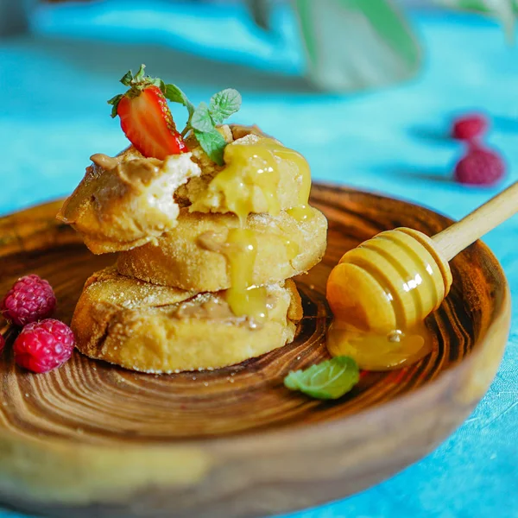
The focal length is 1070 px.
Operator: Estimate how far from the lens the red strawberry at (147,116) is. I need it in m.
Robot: 0.380 metres.
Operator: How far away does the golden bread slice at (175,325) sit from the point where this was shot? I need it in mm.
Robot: 372 millimetres.
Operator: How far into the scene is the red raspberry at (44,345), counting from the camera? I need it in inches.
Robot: 14.5 inches.
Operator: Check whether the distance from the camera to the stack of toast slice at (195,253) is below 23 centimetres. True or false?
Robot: False.
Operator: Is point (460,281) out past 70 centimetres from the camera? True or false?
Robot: False.
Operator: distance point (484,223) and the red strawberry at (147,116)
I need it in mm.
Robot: 131 millimetres.
